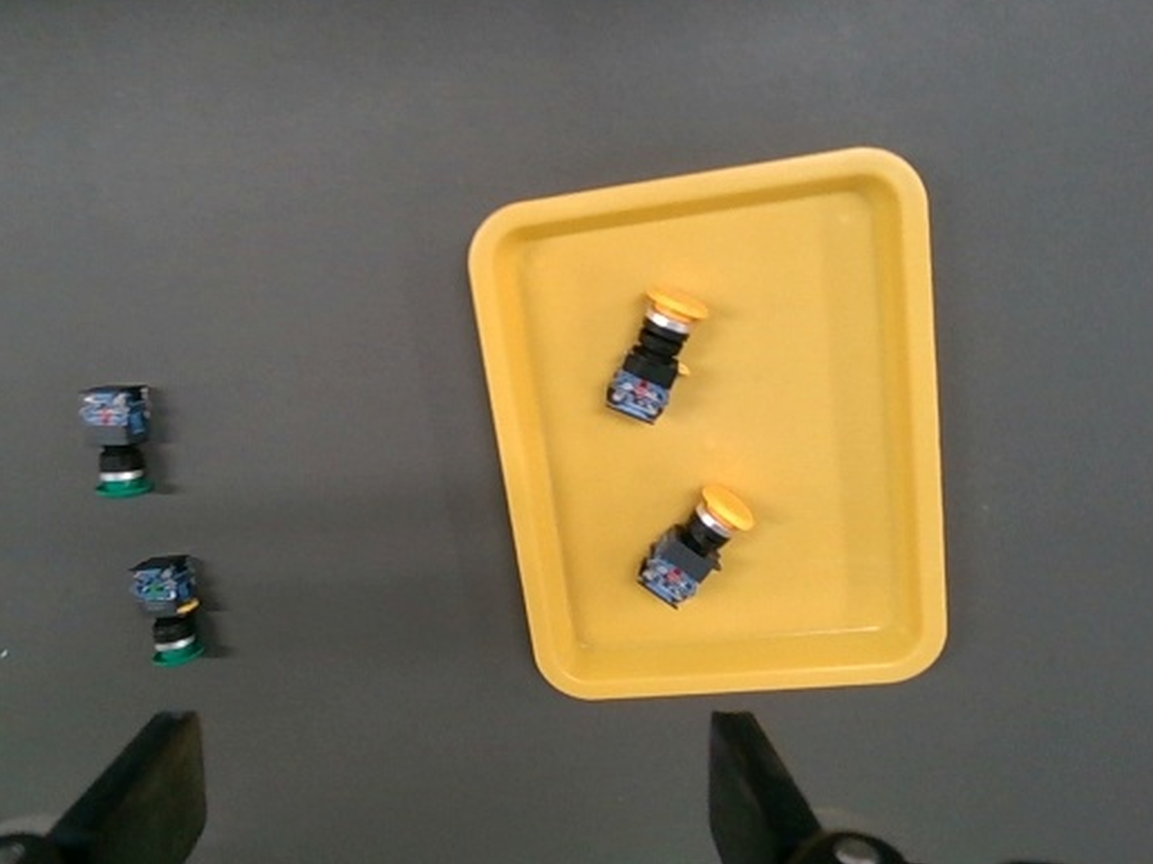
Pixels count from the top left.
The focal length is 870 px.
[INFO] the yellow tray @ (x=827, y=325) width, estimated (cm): 26.6
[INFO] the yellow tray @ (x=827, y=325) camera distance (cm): 52.9
